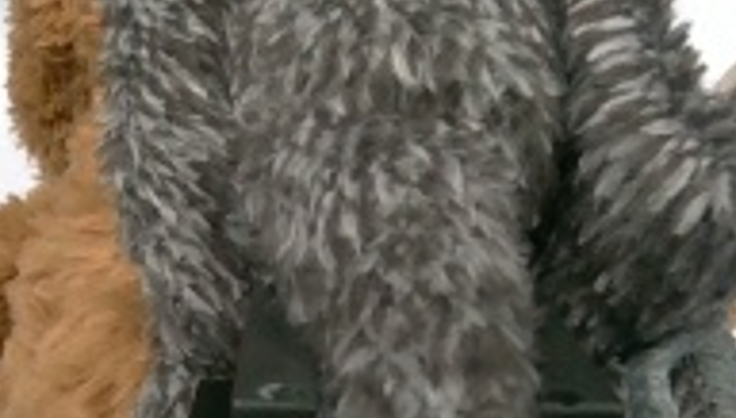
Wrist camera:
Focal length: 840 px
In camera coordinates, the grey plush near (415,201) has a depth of 8.0cm.
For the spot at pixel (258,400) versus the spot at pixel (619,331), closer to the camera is the spot at pixel (258,400).
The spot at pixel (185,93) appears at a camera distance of 9.7cm.
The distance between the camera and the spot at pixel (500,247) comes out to 7.9cm.
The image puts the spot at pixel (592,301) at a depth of 9.6cm.
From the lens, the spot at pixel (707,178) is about 8.9cm away.
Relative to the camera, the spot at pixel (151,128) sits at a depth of 9.6cm.
